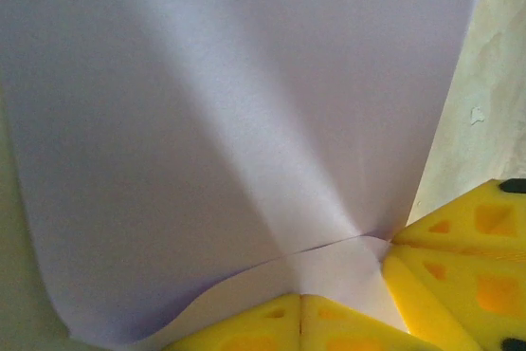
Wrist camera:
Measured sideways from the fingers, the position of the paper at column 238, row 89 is 1.0 cm left.
